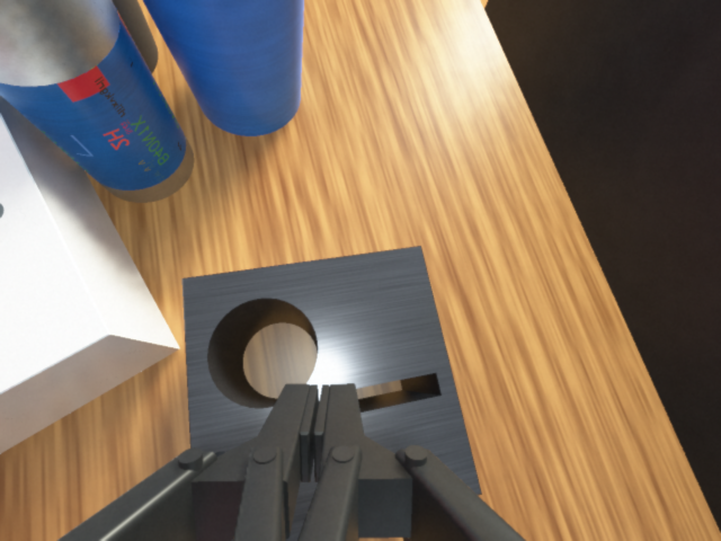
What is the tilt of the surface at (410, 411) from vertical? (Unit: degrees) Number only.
90
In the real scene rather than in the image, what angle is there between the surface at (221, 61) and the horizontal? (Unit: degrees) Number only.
86
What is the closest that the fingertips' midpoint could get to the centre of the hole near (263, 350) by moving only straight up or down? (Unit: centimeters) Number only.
2.8
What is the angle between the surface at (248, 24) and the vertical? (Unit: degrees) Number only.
4
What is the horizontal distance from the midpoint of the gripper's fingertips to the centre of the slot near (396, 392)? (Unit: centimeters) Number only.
2.9
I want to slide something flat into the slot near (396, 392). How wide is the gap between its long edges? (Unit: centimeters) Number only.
0.9
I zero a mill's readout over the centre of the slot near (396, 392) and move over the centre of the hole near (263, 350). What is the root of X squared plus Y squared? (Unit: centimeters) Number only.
5.3
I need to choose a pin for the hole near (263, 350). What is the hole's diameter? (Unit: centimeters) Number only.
4.1
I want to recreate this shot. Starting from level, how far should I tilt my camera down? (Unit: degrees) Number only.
72
